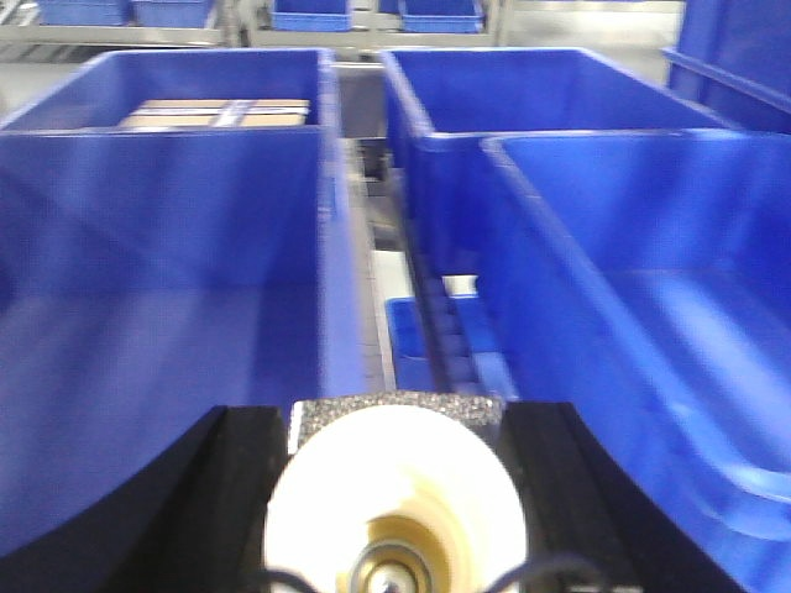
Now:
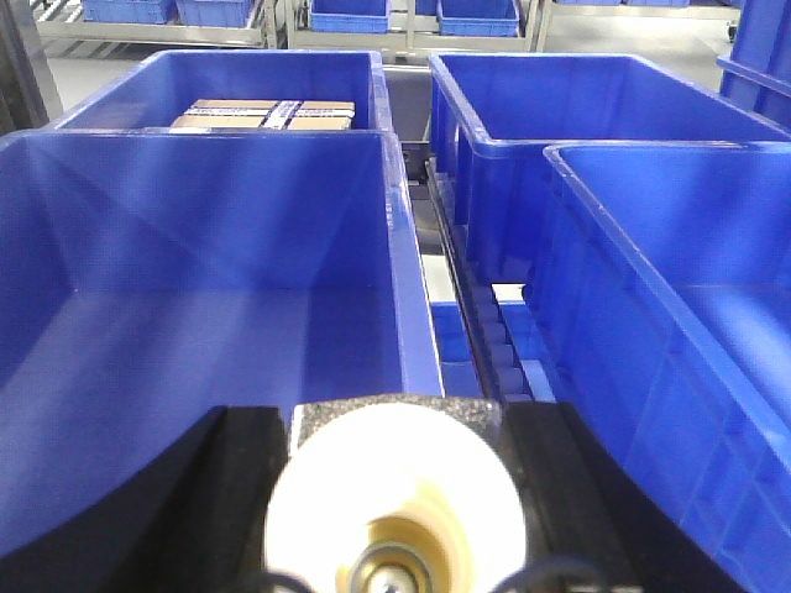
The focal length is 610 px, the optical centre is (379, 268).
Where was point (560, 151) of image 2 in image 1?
[501, 142]
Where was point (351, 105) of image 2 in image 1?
[306, 103]
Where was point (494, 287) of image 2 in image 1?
[446, 279]
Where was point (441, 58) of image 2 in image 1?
[394, 54]
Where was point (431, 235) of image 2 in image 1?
[389, 230]
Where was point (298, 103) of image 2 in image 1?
[251, 101]
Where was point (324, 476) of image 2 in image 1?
moved
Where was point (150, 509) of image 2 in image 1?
on the gripper
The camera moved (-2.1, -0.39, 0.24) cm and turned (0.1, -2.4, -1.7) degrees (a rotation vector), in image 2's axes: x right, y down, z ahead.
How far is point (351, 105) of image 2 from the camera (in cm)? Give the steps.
Same point in image 1: (306, 103)
Lens distortion: small
With the camera's turn undone = (306, 103) rotated by (-0.1, 2.4, 1.7) degrees = (337, 103)
Disparity in x = 337 - 351 = -14 px
Pixels from centre = 337 - 379 = -42 px
Depth = (focal length × move right - pixels from centre × move ahead) / disparity = (610 × (-2.1) - (-42) × 0.24) / (-14) = (-1281 - (-10.08)) / (-14) = -1270.92 / (-14) = 90.8 cm
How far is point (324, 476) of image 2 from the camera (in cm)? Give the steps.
Same point in image 1: it moved, so can't triangulate
Depth by eye ≈ 9.7 cm
